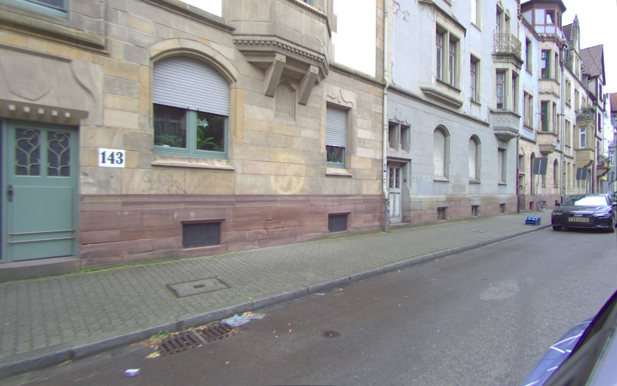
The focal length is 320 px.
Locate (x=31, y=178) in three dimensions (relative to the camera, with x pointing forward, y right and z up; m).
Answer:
(4.98, -4.26, 0.16)

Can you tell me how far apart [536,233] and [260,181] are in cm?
1074

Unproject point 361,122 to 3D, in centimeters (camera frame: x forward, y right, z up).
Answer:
(965, 172, 194)

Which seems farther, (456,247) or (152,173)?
(456,247)

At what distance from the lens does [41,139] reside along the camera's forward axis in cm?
507

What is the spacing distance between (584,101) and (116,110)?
42669mm

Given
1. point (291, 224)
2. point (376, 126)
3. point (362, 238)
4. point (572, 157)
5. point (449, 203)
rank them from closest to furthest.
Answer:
point (291, 224), point (362, 238), point (376, 126), point (449, 203), point (572, 157)

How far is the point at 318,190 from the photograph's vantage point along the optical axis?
851 centimetres

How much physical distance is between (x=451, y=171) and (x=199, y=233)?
37.5 ft

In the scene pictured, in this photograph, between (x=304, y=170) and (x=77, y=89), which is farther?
(x=304, y=170)

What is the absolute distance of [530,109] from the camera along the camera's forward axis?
830 inches

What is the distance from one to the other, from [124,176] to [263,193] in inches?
114

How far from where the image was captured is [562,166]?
2658cm

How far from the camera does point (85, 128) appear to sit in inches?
207

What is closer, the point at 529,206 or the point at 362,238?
the point at 362,238

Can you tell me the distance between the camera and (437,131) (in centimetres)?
1324

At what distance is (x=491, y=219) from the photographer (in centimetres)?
1502

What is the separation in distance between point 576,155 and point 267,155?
34745 millimetres

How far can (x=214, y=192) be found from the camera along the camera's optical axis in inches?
260

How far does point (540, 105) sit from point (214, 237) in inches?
993

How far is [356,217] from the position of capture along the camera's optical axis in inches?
373

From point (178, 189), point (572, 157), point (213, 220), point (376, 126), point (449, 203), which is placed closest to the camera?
point (178, 189)

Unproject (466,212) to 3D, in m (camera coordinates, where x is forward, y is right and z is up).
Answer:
(14.46, 7.35, -1.00)
